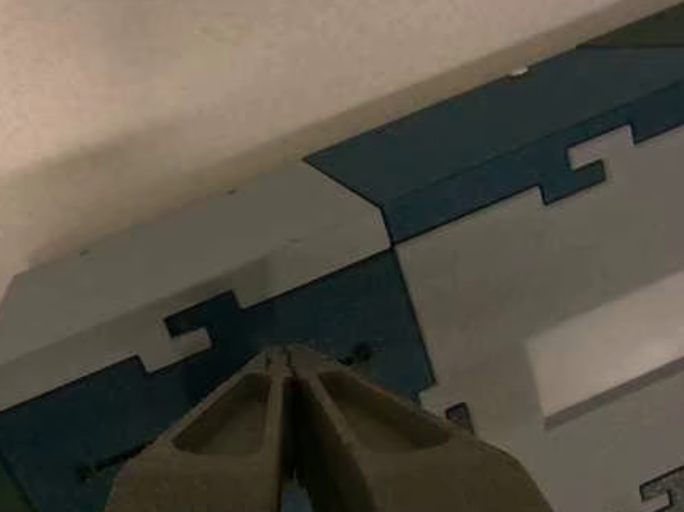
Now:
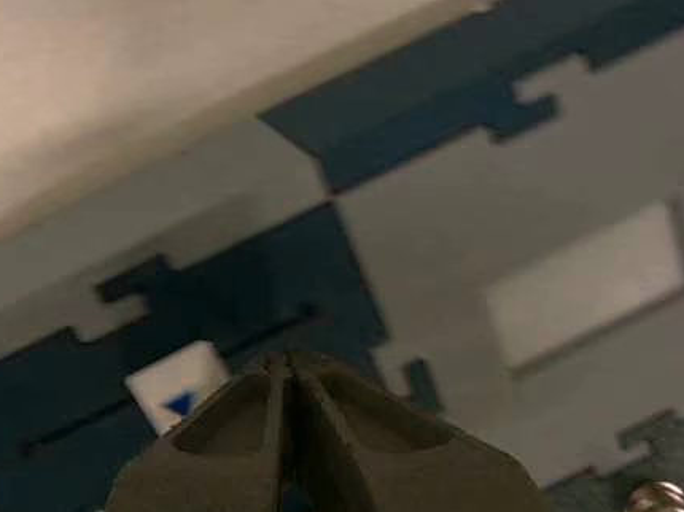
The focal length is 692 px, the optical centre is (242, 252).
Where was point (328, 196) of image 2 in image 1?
[390, 245]
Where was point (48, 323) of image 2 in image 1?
[115, 351]
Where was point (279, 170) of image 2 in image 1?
[347, 218]
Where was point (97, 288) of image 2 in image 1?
[165, 321]
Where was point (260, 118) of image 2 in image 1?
[308, 162]
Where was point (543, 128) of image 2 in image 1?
[593, 192]
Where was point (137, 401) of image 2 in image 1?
hidden
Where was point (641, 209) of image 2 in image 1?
[675, 272]
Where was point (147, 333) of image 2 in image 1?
[209, 366]
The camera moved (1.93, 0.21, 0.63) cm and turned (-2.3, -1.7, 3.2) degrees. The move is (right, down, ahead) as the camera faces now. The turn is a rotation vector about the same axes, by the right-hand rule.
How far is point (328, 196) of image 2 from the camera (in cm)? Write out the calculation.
In image 1: (390, 245)
Lens distortion: small
With the camera's turn undone = (390, 245) rotated by (2.3, 1.7, -3.2) degrees = (410, 208)
Shift in x = 410 - 328 = 82 px
Pixels from centre = 410 - 242 = 168 px
Depth = (focal length * move right - pixels from centre * move ahead) / shift = (692 * 1.93 - 168 * 0.63) / 82 = (1335.56 - 105.84) / 82 = 1229.72 / 82 = 15.0 cm
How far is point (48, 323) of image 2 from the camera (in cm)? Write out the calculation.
In image 1: (115, 351)
Lens distortion: small
With the camera's turn undone = (115, 351) rotated by (2.3, 1.7, -3.2) degrees = (142, 329)
Shift in x = 142 - 48 = 94 px
Pixels from centre = 142 - 242 = -100 px
Depth = (focal length * move right - pixels from centre * move ahead) / shift = (692 * 1.93 - (-100) * 0.63) / 94 = (1335.56 - (-63)) / 94 = 1398.56 / 94 = 14.9 cm
